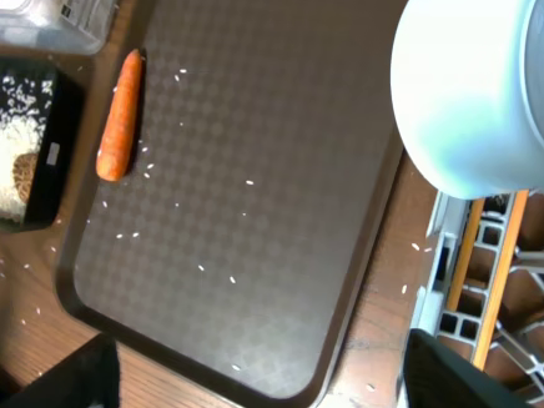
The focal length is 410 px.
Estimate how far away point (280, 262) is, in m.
0.346
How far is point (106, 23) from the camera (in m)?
0.434
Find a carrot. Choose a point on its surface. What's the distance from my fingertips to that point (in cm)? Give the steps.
Where the fingertips would meet: pixel (264, 365), depth ≈ 9.5 cm
Carrot: pixel (121, 122), depth ≈ 39.5 cm
Ahead = object depth - fingertip depth = 39.5 - 9.5 = 30.0 cm
Right of the fingertips ≈ -14.0 cm
Down from the fingertips ≈ -12.6 cm
Distance = √(ahead² + right² + down²) = √(30.0² + (-14.0)² + (-12.6)²) = 35.4 cm
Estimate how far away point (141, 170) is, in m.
0.405
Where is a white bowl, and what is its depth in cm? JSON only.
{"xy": [512, 61], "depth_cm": 15.3}
